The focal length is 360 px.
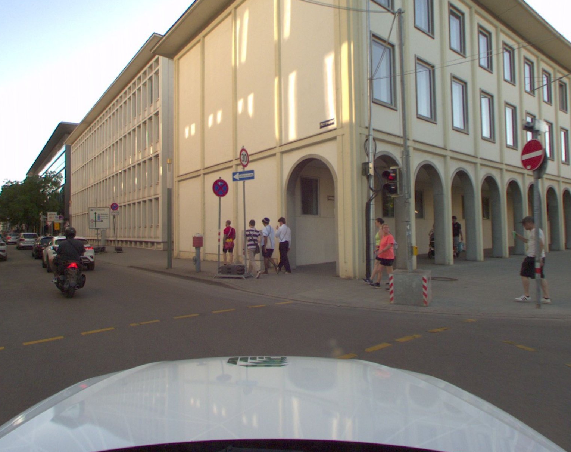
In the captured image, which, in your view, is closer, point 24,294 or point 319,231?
point 24,294

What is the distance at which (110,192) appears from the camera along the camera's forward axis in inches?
1442

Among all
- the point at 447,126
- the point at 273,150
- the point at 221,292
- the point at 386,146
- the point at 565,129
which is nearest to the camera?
the point at 221,292

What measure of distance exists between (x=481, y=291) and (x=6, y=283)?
547 inches

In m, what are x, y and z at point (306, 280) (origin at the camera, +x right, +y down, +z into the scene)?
(0.54, 1.52, 10.43)

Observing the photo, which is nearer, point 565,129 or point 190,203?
point 190,203

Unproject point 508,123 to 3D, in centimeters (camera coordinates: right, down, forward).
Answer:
(1114, -512, 1936)

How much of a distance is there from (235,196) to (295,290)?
271 inches

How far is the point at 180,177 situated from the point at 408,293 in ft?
47.0

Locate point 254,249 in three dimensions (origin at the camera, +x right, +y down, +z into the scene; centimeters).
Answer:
(-103, 74, 1135)

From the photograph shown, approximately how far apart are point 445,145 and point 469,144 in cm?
209

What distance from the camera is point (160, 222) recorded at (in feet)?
84.7

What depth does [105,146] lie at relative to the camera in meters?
39.7

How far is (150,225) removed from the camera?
27.9 metres

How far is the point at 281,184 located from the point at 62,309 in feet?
25.7

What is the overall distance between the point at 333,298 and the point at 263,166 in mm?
6937

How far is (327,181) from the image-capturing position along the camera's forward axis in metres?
15.0

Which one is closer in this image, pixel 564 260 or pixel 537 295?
pixel 537 295

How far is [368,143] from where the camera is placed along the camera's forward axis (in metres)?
10.5

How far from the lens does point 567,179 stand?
23208 mm

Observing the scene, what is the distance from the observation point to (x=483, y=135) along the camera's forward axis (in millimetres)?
16546

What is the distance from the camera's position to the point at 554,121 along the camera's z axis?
22.5 metres

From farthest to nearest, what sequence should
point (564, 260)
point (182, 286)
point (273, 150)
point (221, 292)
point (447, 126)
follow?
point (564, 260) → point (447, 126) → point (273, 150) → point (182, 286) → point (221, 292)
